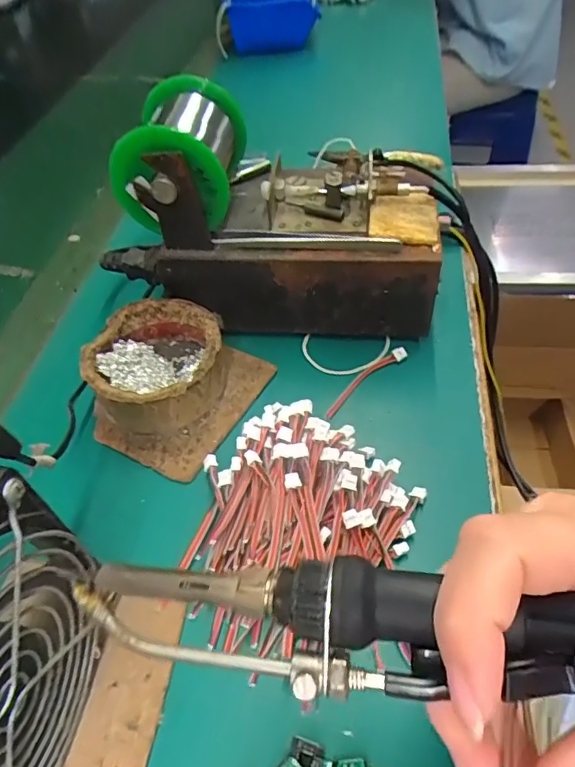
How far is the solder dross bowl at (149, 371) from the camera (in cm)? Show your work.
Opposite edges: (81, 348), (221, 348)
True size: about 8.9 cm
Size in the image = 221 - 81 = 140 px
Focal length: about 520 px
Distance = focal length * true size / size in the image = 520 * 8.9 / 140 = 33.1 cm
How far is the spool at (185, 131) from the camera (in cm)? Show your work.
Opposite edges: (160, 81), (160, 233)
True size: about 9.4 cm
Size in the image = 233 - 81 = 152 px
Distance = focal length * true size / size in the image = 520 * 9.4 / 152 = 32.2 cm
